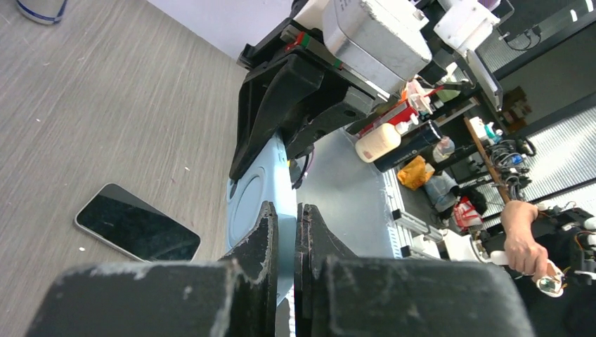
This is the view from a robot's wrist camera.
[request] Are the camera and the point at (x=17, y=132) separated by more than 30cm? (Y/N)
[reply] Y.
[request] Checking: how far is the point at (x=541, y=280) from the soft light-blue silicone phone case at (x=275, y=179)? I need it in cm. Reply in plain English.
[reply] About 79.7cm apart.
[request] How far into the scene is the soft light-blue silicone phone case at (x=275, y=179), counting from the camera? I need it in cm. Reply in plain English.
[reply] Somewhere near 17.9cm.
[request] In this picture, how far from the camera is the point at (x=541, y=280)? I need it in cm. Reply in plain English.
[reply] 68.2cm or so.
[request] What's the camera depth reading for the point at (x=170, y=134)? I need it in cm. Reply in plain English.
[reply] I'd say 50.0cm.
